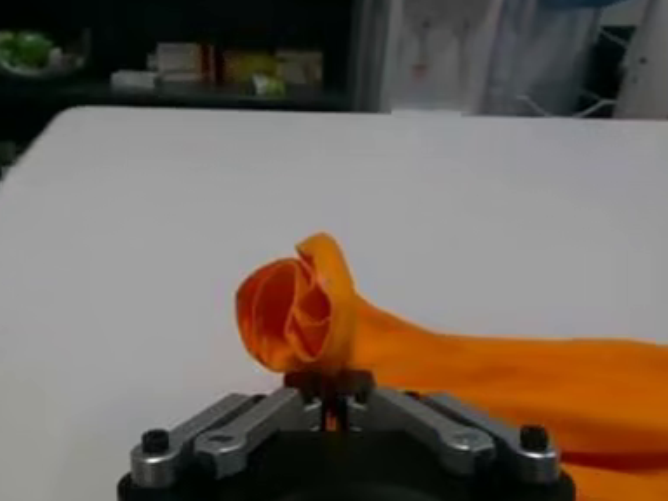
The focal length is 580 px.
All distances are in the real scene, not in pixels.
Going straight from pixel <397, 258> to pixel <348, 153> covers 17.7 centimetres.
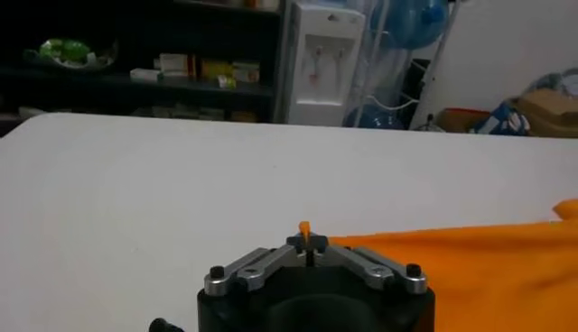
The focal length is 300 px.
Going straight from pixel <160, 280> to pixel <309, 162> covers 23.2 centimetres.
